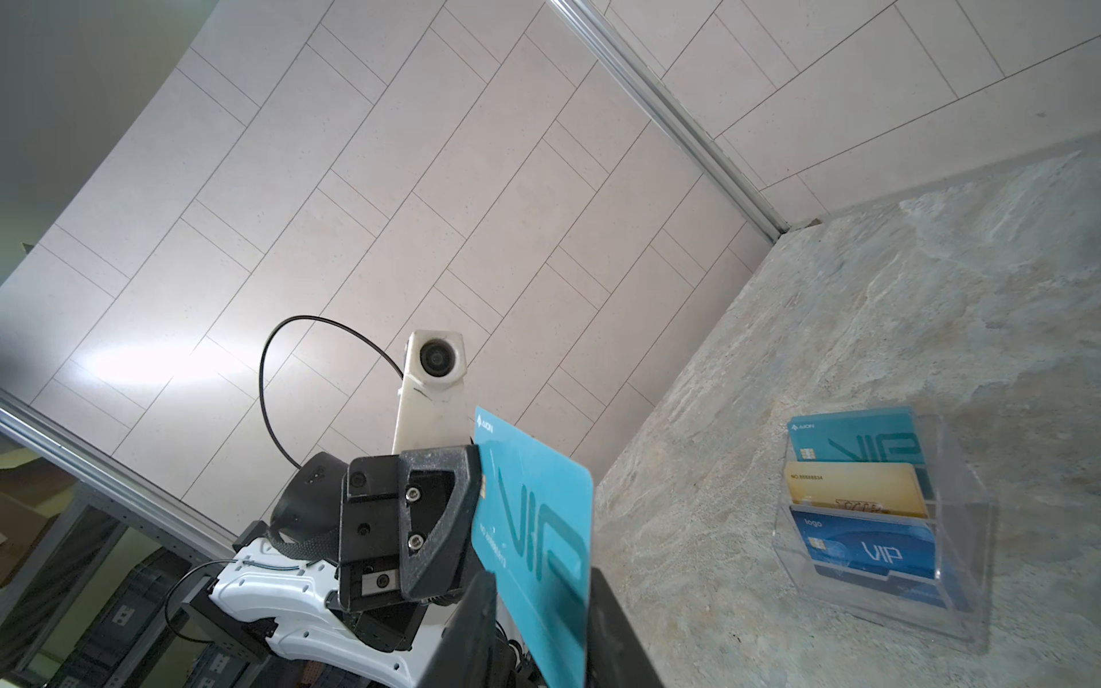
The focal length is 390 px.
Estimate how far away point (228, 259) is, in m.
0.63
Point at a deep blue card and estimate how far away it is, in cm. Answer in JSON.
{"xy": [869, 551], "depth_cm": 26.8}
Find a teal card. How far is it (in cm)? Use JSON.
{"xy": [537, 536], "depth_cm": 10.1}
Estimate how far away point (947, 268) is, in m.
0.39
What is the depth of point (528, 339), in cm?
72.0
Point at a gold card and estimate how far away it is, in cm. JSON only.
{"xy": [852, 488], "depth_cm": 28.1}
